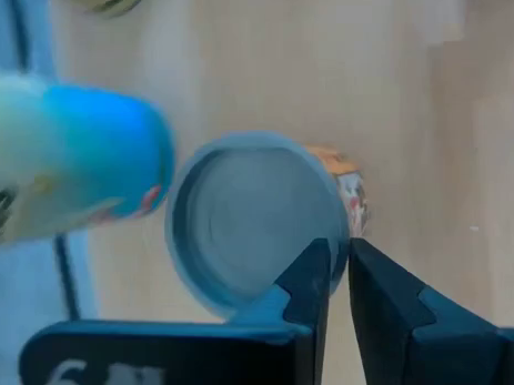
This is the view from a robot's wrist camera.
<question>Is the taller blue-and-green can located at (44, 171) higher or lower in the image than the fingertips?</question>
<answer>higher</answer>
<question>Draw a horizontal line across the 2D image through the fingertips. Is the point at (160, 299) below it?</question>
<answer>yes</answer>
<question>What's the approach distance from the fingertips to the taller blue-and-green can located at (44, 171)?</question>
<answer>2 cm</answer>
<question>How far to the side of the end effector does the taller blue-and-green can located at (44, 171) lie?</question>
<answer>left 10 cm</answer>
